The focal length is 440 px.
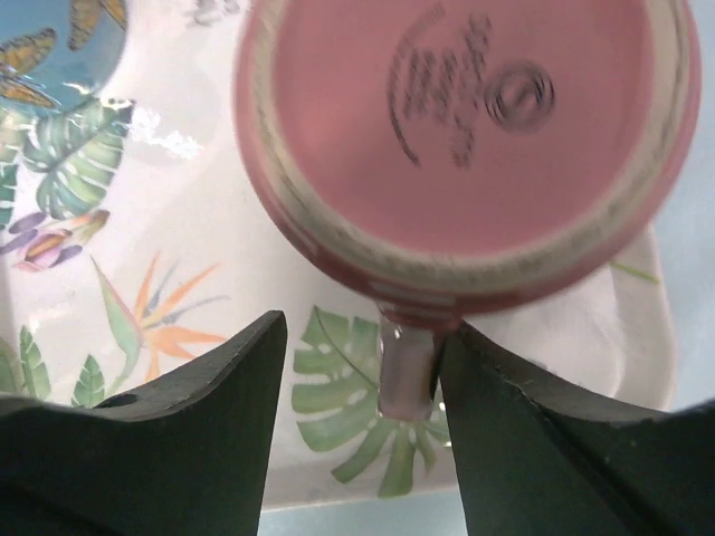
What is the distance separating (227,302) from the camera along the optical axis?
0.20 meters

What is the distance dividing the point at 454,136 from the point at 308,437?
0.16m

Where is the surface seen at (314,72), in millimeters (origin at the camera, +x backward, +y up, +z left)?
(-79, 36, 9)

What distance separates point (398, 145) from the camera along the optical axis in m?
0.08

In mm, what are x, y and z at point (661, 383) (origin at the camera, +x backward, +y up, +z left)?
(-169, -44, -117)

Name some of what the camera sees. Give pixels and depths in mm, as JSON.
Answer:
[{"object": "pink patterned mug", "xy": [469, 124], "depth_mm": 77}, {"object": "floral tray", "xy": [169, 280], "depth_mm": 206}]

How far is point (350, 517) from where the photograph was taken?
0.642 ft

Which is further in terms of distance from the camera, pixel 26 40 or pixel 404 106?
pixel 26 40

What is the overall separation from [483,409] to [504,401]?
0.01 meters

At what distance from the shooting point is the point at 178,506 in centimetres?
6.7

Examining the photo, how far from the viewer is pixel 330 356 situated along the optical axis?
7.69 inches

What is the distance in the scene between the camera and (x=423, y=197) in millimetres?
77

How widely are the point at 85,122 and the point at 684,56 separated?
24.0 centimetres

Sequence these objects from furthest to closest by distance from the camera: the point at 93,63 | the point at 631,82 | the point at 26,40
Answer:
the point at 93,63, the point at 26,40, the point at 631,82

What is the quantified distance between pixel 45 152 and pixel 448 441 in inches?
9.40

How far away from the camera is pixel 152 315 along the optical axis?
206 mm

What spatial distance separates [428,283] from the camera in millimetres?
78
